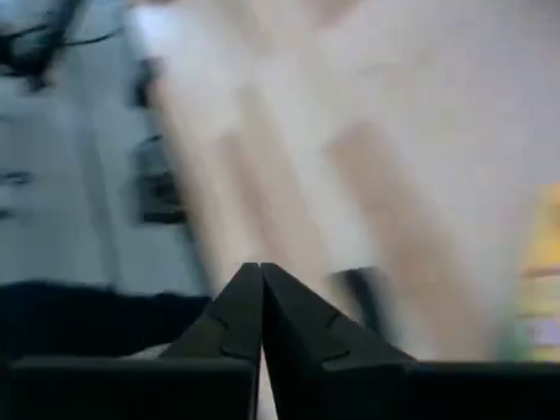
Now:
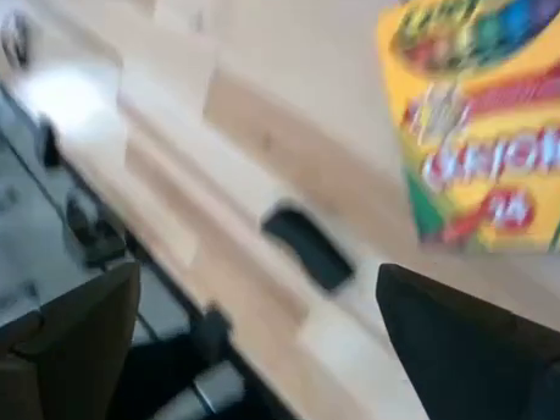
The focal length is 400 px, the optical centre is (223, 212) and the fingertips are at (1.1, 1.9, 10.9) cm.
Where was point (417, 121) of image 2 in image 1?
[545, 282]
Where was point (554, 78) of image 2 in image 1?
out of view
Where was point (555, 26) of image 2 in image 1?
out of view
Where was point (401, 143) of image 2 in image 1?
[513, 286]
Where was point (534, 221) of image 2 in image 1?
out of view
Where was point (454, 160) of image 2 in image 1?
out of view
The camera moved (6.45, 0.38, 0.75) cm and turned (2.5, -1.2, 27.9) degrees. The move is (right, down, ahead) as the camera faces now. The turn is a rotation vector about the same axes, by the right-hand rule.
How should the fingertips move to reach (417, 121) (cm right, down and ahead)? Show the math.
In image 1: (545, 282)
Lens distortion: small
With the camera's turn undone = (545, 282) rotated by (-2.5, 1.2, -27.9) degrees = (558, 137)
Shift in x = 558 - 417 = 141 px
Pixels from centre = 558 - 223 = 335 px
Depth = (focal length * move right - pixels from centre * move ahead) / shift = (400 * 6.45 - 335 * 0.75) / 141 = (2580 - 251.25) / 141 = 2328.75 / 141 = 16.5 cm
Right of the camera = (x - centre x) * depth / focal length = (417 - 223) * 16.5 / 400 = 8.0 cm
Down from the camera = (y - centre y) * depth / focal length = (121 - 212) * 16.5 / 400 = -3.8 cm
From the fingertips = (right, down, depth) - fingertips = (8.0, -3.8, 16.5) - (1.1, 1.9, 10.9) = (6.9, -5.7, 5.6) cm
Would the fingertips close on that exact spot? no
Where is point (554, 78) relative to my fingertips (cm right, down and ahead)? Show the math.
In image 1: out of view, so can't triangulate
Depth by eye ≈ 12.2 cm
Right of the camera = (x - centre x) * depth / focal length = (554 - 223) * 12.2 / 400 = 10.1 cm
Down from the camera = (y - centre y) * depth / focal length = (78 - 212) * 12.2 / 400 = -4.1 cm
From the fingertips = (right, down, depth) - fingertips = (10.1, -4.1, 12.2) - (1.1, 1.9, 10.9) = (9.0, -6.0, 1.3) cm
Would the fingertips close on that exact spot? no
